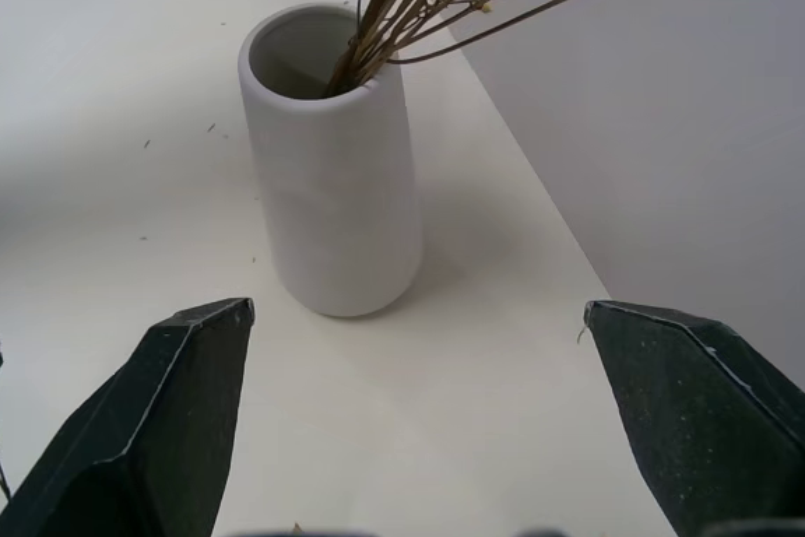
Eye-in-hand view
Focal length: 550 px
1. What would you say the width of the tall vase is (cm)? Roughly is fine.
6 centimeters
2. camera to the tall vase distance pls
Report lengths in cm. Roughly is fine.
20 centimeters
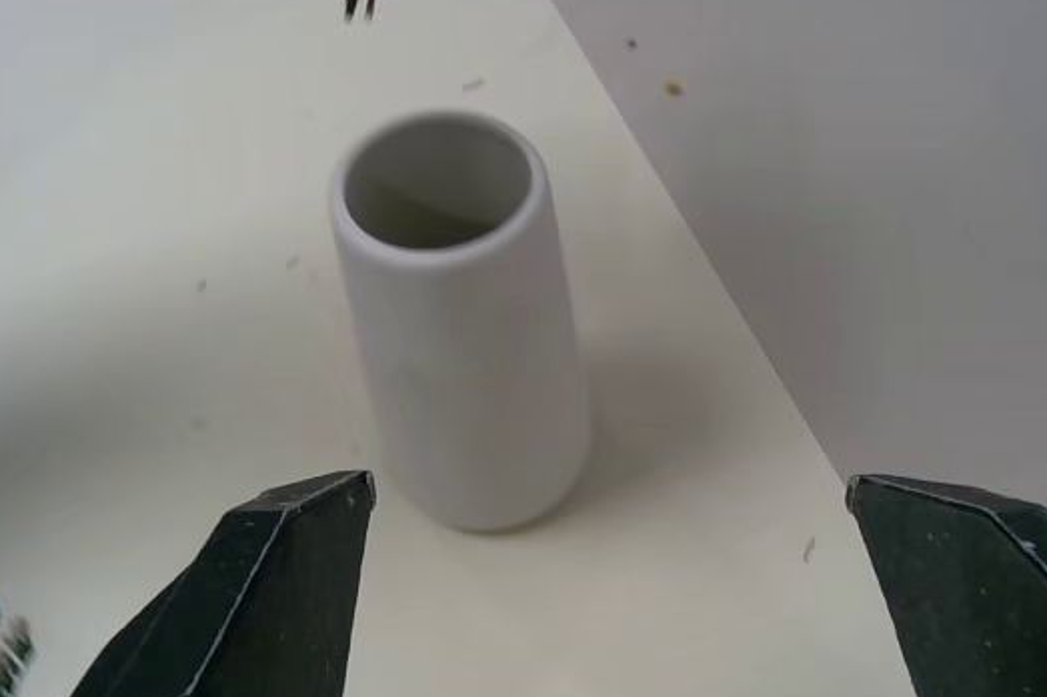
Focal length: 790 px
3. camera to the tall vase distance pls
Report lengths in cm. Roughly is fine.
22 centimeters
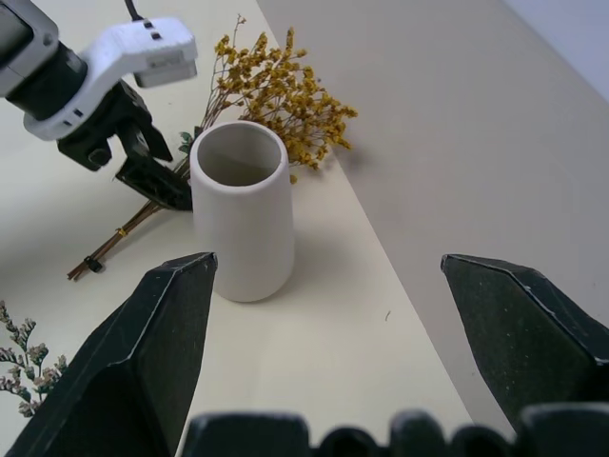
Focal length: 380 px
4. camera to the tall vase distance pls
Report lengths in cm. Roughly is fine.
25 centimeters
